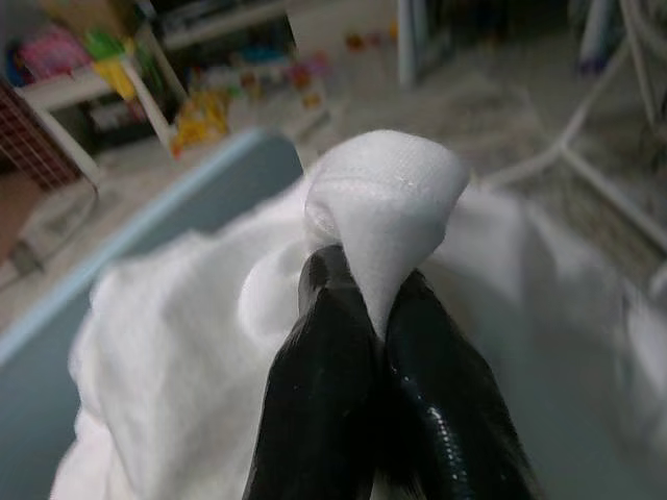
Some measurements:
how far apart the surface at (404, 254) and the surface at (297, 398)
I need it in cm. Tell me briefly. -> Close to 2.7 cm.
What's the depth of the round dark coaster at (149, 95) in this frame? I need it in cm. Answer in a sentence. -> I'd need a view that shows the round dark coaster, and this one doesn't.
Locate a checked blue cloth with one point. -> I'd need a view that shows the checked blue cloth, and this one doesn't.
